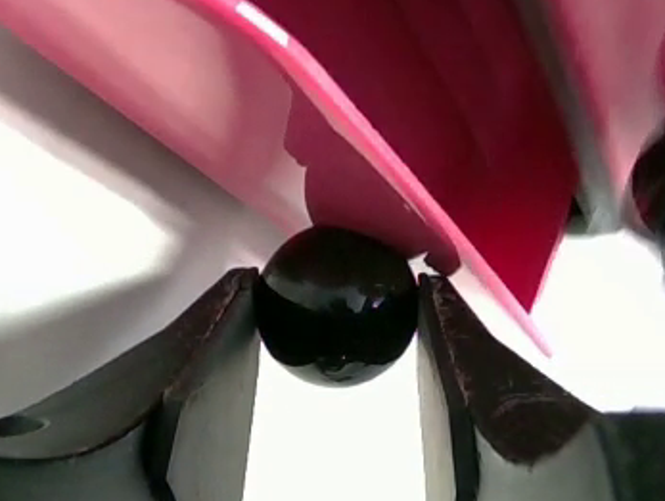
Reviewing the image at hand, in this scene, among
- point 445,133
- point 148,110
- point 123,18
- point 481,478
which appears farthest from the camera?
point 445,133

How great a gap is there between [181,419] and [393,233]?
6.2 cm

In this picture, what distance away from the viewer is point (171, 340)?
0.107 metres

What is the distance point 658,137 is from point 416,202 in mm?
43

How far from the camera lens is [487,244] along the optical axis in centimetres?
21.2

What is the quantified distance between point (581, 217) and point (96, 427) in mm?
170

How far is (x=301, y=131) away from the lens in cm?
10.8

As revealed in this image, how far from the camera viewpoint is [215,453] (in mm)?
108

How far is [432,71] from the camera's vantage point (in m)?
0.187

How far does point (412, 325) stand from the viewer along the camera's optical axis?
0.470 ft

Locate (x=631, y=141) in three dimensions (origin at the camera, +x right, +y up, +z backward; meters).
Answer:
(0.054, 0.020, -0.133)

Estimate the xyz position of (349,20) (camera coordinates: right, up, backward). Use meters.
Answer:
(0.004, 0.049, -0.159)

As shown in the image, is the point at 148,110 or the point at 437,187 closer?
the point at 148,110

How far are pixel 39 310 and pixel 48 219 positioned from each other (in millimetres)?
15

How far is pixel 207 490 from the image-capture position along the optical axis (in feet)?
0.341

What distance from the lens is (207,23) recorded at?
0.086 meters

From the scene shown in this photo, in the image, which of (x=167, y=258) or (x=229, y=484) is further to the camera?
(x=167, y=258)

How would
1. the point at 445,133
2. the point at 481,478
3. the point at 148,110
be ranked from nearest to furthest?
the point at 481,478, the point at 148,110, the point at 445,133

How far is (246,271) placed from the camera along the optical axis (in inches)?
5.94

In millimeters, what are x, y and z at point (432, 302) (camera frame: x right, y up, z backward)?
(17, -8, -125)

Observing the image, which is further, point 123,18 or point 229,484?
point 229,484

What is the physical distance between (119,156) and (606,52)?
8.4 cm

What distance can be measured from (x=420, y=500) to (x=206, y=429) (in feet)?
0.681
